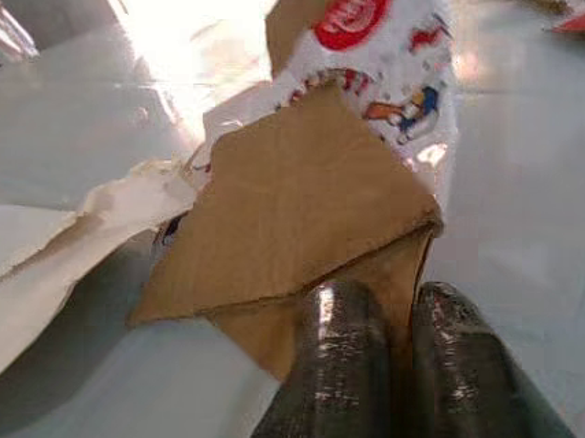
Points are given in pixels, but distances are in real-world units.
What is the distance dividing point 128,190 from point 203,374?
11.7 cm

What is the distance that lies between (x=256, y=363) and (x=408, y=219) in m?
0.05

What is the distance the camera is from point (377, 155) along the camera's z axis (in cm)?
13.6

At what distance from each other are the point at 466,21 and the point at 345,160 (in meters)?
0.20

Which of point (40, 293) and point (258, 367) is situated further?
point (40, 293)

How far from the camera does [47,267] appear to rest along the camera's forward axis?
20.9 centimetres

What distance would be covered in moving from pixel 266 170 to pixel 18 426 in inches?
3.86

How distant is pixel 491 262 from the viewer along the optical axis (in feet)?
0.44

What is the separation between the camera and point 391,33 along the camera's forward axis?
0.486 ft

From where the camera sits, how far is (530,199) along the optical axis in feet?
0.50

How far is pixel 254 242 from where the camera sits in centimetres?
14.9

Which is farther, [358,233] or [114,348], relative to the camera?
[114,348]

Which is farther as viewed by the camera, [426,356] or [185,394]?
[185,394]

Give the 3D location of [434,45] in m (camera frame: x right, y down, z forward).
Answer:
(0.037, -0.045, 0.144)

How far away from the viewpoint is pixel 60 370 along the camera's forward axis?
0.17 m

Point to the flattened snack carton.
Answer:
(326,192)

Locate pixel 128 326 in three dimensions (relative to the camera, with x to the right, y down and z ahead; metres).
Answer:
(-0.050, 0.033, 0.170)

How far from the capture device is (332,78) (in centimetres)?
16.1
